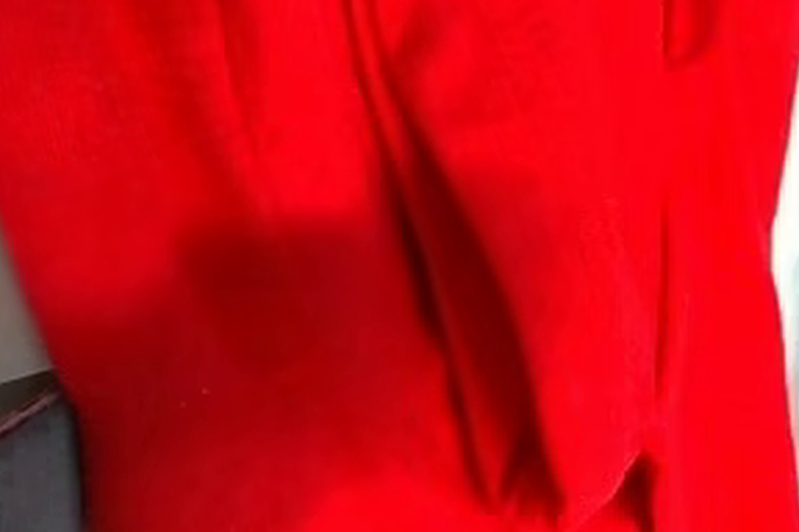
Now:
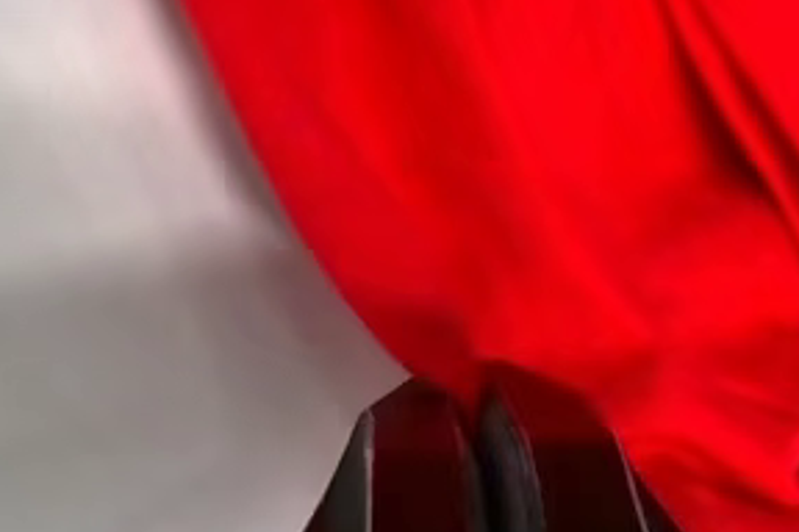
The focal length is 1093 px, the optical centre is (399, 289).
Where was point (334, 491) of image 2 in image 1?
on the gripper
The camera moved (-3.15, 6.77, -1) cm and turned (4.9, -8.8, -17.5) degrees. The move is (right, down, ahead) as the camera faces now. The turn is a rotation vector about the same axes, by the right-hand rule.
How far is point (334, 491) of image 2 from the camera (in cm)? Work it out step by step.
Same point in image 1: it moves with the camera, so can't triangulate
Depth by eye ≈ 7.4 cm
